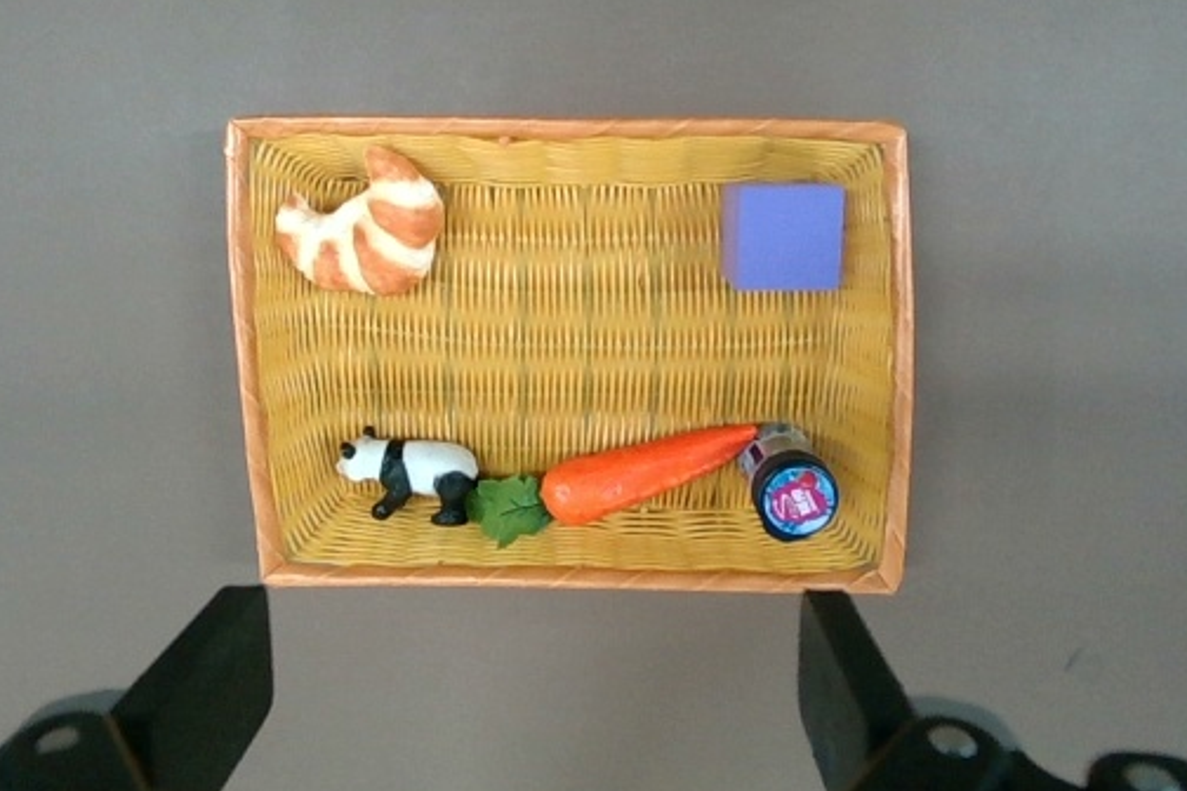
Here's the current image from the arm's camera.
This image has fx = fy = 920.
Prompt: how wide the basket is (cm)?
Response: 27.9 cm.

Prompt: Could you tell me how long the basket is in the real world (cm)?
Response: 39.8 cm.

